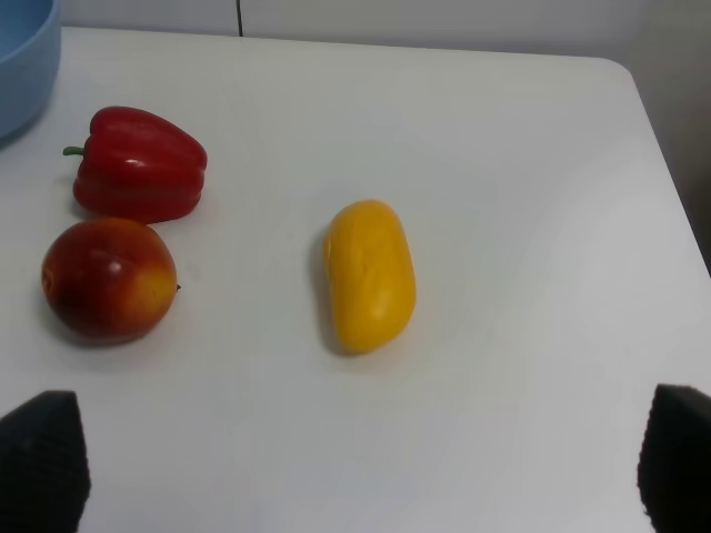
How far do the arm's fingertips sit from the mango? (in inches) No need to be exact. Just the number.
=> 12
